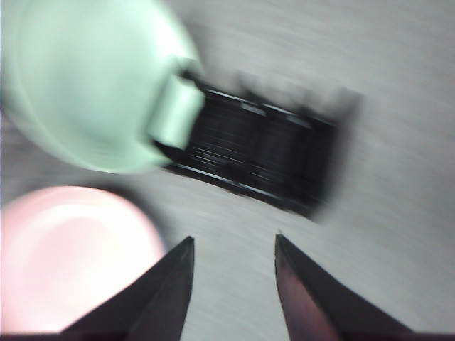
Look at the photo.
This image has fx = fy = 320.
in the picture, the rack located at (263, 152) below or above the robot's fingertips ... Above.
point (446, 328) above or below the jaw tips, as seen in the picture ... Below.
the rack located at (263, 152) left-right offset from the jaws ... 3cm to the right.
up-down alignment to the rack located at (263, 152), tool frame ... 4cm down.
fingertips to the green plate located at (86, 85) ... 15cm to the left, 3cm up, 24cm forward.
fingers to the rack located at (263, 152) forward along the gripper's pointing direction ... 25cm.
